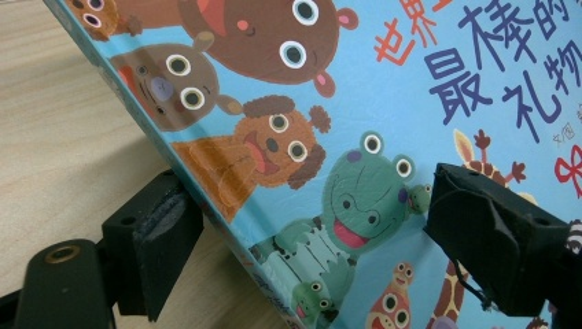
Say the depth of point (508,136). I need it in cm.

13.6 cm.

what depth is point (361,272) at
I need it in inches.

3.7 in.

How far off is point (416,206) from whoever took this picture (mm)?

101 mm.

